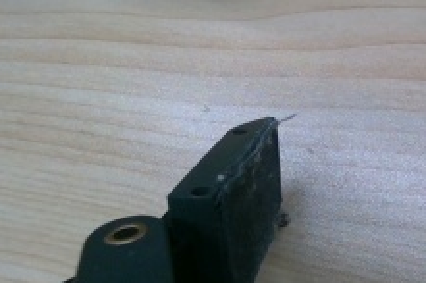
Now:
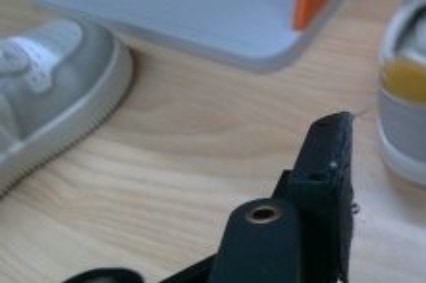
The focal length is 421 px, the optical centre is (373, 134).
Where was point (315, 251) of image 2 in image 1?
on the gripper
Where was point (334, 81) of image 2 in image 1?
out of view
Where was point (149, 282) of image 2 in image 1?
out of view
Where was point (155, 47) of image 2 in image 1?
out of view
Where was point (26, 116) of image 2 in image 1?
out of view
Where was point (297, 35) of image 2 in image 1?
out of view
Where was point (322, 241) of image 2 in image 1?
on the gripper
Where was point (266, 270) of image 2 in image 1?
on the gripper
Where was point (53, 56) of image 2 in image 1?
out of view
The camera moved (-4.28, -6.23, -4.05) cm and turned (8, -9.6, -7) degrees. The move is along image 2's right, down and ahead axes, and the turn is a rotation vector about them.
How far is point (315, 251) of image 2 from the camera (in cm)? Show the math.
Match in image 1: it moves with the camera, so can't triangulate
Estimated depth ≈ 7.7 cm
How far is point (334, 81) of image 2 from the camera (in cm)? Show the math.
Match in image 1: out of view, so can't triangulate
Estimated depth ≈ 24.4 cm
